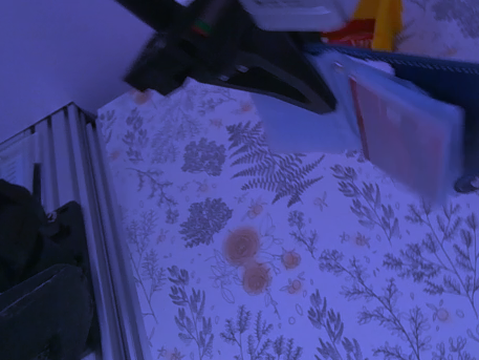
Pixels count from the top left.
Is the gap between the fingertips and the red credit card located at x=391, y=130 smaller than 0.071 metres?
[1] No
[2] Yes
[1] No
